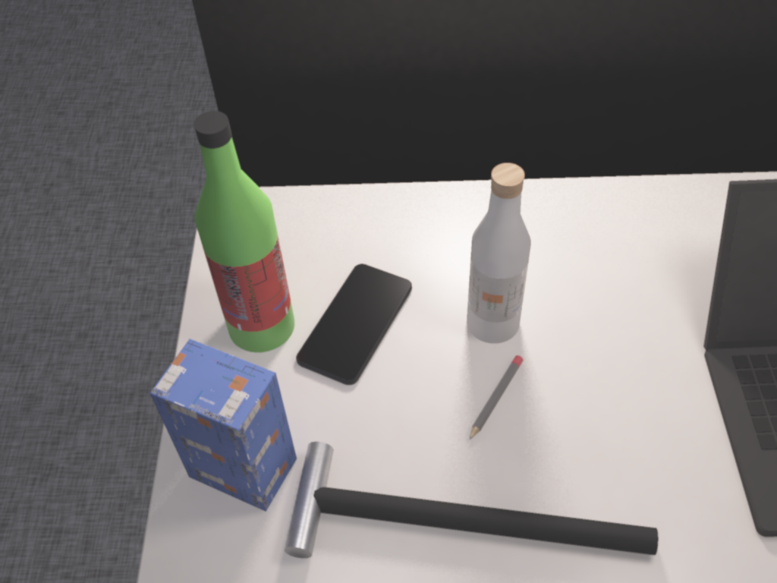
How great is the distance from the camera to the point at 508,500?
865 millimetres

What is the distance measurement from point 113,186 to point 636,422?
1683 mm

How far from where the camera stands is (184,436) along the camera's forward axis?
0.81 metres

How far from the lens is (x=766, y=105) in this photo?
51.35 inches

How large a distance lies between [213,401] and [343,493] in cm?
17.3

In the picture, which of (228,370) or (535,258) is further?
(535,258)

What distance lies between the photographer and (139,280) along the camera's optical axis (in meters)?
2.05

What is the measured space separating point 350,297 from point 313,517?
0.27 meters

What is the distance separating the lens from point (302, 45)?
3.982 feet

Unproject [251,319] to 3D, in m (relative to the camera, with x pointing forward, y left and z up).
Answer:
(0.934, 0.145, -0.030)

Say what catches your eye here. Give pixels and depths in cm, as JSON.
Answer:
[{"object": "phone", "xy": [354, 324], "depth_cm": 99.2}, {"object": "bottle", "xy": [241, 244], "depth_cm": 84.1}]

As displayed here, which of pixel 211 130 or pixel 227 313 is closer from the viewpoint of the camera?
pixel 211 130

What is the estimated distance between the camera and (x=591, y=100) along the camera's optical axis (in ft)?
4.25

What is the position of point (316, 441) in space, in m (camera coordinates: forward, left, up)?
(0.883, 0.072, -0.150)

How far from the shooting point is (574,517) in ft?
2.80

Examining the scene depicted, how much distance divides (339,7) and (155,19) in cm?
169.9

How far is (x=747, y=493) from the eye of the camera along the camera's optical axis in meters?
0.85

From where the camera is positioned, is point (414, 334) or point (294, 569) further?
point (414, 334)
